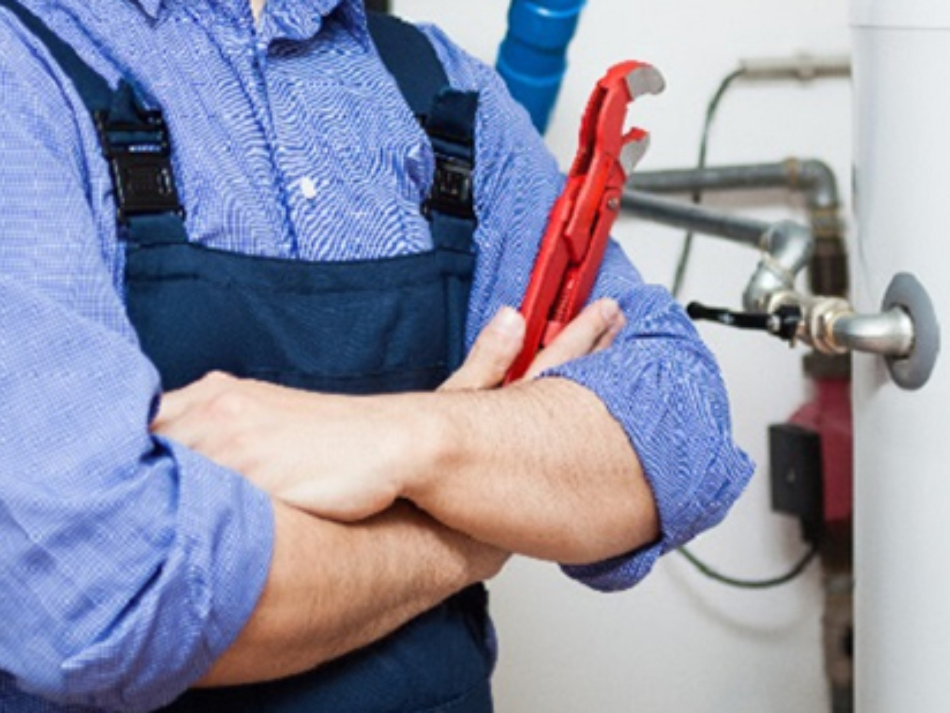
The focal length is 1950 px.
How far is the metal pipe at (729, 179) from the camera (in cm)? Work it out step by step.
Edge pixels: (634, 174), (847, 296)
Physical size: about 24.3 cm
Size in the image = sqrt((847 - 634)^2 + (296 - 174)^2) = 245 px
Distance from the camera = focal length * physical size / size in the image = 1950 * 24.3 / 245 = 193.4 cm
